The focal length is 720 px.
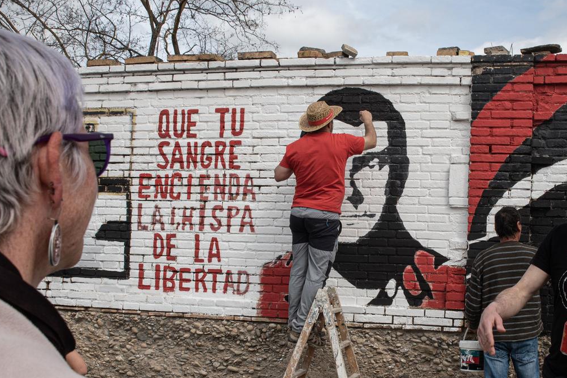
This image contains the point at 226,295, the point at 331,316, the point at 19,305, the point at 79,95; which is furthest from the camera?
the point at 226,295

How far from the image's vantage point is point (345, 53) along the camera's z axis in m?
6.99

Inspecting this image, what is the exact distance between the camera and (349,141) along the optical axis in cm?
648

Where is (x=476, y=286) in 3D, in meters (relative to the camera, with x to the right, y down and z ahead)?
(1.55, 0.79, 5.66)

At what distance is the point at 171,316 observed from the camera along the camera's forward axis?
24.1 feet

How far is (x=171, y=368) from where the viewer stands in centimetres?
726

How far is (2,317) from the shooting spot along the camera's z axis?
1.00 metres

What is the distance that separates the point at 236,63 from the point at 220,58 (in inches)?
9.5

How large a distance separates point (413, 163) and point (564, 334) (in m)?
3.69

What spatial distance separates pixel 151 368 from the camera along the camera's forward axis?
24.1 ft

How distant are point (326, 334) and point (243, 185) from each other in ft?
5.60

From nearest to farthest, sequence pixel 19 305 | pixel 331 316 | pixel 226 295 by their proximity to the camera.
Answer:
1. pixel 19 305
2. pixel 331 316
3. pixel 226 295

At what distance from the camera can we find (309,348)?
6.37 m

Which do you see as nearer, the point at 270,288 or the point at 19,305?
the point at 19,305

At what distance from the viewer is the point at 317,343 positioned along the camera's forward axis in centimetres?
665

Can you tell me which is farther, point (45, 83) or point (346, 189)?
point (346, 189)

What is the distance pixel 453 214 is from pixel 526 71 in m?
1.45

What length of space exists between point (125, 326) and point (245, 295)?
134 cm

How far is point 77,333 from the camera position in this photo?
780 cm

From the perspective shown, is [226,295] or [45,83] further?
[226,295]

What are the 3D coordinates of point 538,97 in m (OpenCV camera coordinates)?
(2.32, -0.84, 6.44)

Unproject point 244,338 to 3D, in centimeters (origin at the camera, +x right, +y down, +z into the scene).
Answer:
(-37, 145, 701)

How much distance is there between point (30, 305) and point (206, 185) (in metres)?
6.36
